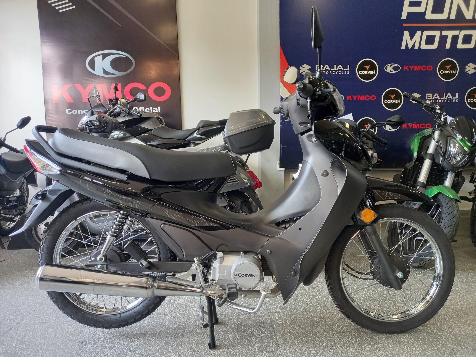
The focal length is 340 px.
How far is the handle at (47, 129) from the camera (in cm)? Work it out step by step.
Endpoints: (34, 127), (56, 129)
Real span ≈ 9.3 cm
Span in pixels = sqrt((56 - 34)^2 + (129 - 127)^2) = 22 px
Depth = focal length * real span / span in pixels = 340 * 9.3 / 22 = 143.7 cm
